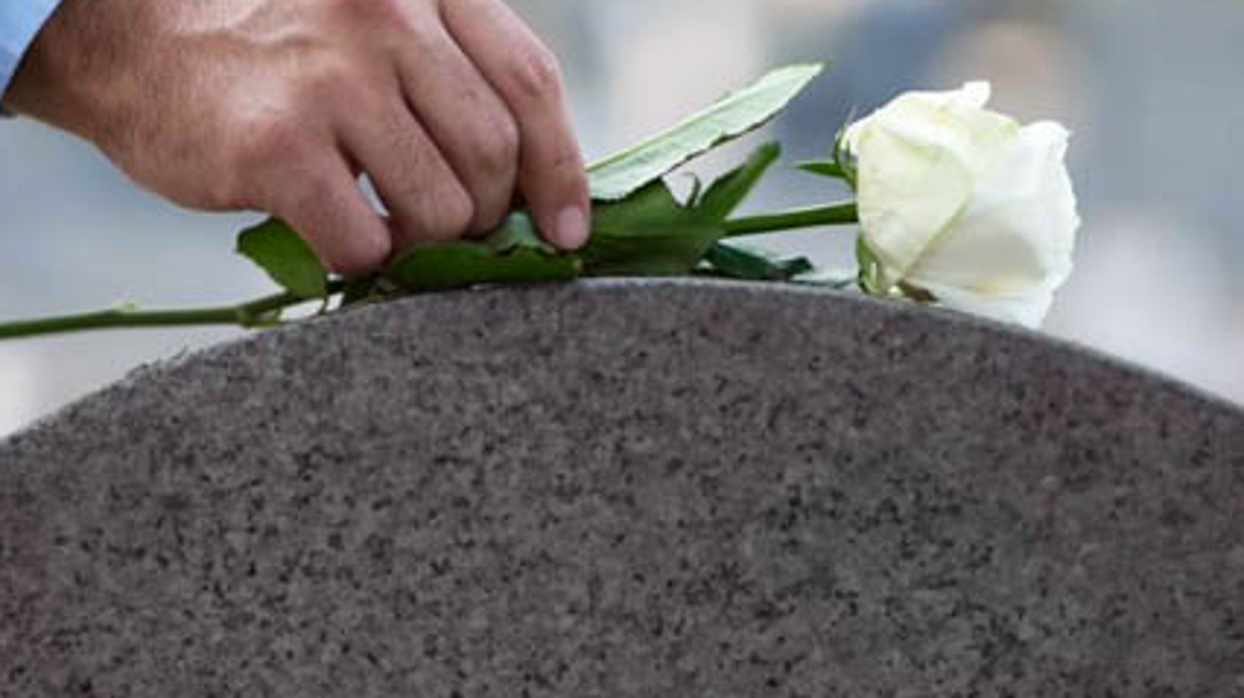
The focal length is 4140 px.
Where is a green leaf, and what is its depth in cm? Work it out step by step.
Position in the image: (699, 132)
Edge pixels: (591, 191), (822, 68)
Size in the image = √((822 - 591)² + (191 - 68)²) = 262 px
Real size ≈ 7.4 cm
Distance from the camera = focal length × real size / size in the image = 4140 × 7.4 / 262 = 116.9 cm
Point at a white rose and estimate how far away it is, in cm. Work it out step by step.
Position in the image: (965, 202)
Edge pixels: (871, 115), (1055, 290)
Size in the image = √((1055 - 871)² + (290 - 115)²) = 254 px
Real size ≈ 6.9 cm
Distance from the camera = focal length × real size / size in the image = 4140 × 6.9 / 254 = 112.5 cm
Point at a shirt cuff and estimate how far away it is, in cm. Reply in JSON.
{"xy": [7, 10], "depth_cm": 117.4}
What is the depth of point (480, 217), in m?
1.142
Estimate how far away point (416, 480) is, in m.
1.129
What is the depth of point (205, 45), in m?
1.148
